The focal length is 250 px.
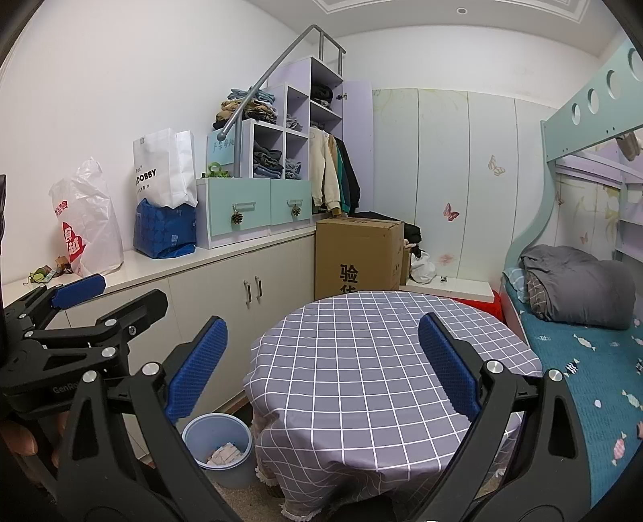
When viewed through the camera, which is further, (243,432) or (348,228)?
(348,228)

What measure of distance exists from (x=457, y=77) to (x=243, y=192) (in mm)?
1792

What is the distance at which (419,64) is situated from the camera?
1.49m

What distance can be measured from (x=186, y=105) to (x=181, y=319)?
1.07 m

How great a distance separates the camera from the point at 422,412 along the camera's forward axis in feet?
0.90

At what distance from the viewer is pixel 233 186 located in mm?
999

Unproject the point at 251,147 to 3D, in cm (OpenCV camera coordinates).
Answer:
(-33.4, -47.0, 106.8)

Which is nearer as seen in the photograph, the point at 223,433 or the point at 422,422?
the point at 422,422

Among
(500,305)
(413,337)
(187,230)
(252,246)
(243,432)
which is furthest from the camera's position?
(500,305)

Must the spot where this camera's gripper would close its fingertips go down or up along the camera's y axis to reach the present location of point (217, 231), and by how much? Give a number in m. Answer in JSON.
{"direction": "up", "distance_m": 0.102}

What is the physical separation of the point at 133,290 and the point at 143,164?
508mm

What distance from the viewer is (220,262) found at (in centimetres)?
87.7

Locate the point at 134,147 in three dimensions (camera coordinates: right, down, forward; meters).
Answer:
(-0.775, -0.412, 0.740)

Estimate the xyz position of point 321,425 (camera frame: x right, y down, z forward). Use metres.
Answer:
(-0.002, 0.237, 0.268)

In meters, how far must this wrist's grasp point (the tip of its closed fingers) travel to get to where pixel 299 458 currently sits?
0.28

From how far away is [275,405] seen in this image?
303mm

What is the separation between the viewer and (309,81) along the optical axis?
1362 millimetres

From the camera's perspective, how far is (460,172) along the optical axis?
1.56 m

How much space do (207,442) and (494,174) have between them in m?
2.24

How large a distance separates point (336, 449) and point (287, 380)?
15.1 cm

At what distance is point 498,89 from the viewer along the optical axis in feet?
4.06

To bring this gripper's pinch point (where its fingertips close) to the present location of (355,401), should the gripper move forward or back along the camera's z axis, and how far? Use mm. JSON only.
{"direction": "forward", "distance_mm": 183}

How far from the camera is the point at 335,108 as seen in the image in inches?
70.99

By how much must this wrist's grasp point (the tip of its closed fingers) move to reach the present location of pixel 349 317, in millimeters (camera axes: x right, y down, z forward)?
(63, 131, 448)

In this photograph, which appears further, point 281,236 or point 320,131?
point 320,131

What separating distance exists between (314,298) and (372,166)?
3.523 feet

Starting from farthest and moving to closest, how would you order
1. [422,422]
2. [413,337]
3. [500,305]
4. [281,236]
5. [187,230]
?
1. [500,305]
2. [281,236]
3. [187,230]
4. [413,337]
5. [422,422]
